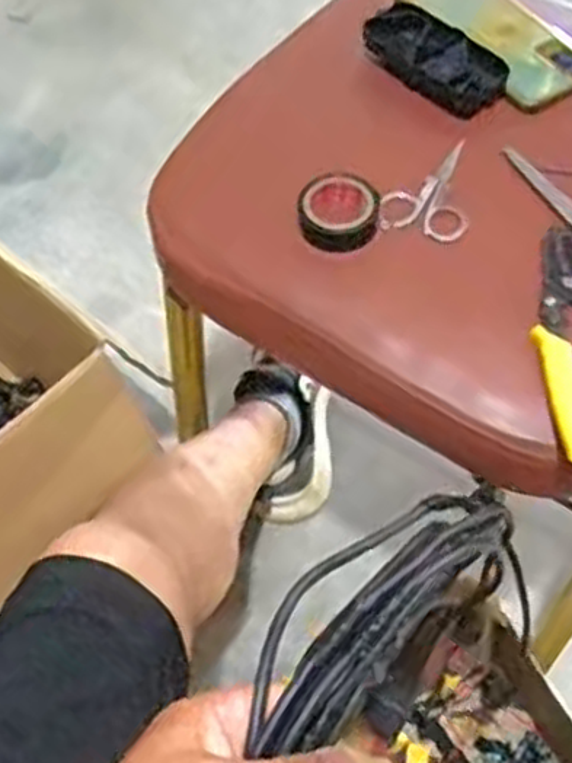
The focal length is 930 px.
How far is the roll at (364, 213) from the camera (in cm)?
59.8
